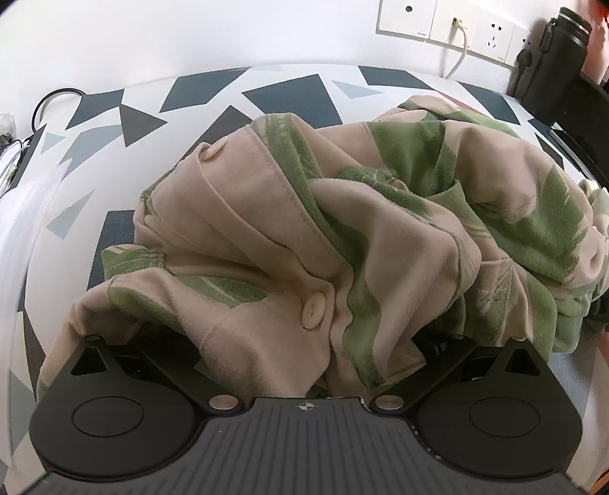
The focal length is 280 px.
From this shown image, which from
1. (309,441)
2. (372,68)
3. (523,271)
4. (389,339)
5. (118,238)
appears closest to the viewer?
(309,441)

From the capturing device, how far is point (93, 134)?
0.26 metres

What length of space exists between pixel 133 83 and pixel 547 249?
52.2 centimetres

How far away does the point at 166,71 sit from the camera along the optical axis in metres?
0.33

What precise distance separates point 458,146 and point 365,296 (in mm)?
88

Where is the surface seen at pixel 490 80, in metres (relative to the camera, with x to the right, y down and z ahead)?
(0.352, -0.325, 0.383)

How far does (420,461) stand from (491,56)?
58.3 cm

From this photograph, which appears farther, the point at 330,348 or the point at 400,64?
the point at 400,64

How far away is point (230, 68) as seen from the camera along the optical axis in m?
0.35

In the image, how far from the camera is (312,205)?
0.10m

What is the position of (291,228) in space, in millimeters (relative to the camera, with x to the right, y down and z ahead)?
(-5, -8, 101)

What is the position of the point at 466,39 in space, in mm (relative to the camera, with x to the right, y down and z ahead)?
(254, -336, 299)

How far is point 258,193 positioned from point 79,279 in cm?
16.8

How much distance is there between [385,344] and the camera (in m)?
0.09

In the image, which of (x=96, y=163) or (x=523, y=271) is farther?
(x=96, y=163)

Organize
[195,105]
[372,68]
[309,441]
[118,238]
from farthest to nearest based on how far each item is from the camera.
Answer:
1. [372,68]
2. [195,105]
3. [118,238]
4. [309,441]

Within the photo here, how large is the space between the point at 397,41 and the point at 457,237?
0.42 meters

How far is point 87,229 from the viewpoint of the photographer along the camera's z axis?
18.6 centimetres

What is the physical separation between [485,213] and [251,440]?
13.6cm

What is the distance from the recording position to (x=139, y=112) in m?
0.28

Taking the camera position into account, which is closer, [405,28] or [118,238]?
[118,238]

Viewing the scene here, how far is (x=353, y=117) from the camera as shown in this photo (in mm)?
272

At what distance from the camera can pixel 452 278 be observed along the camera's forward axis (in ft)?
0.27
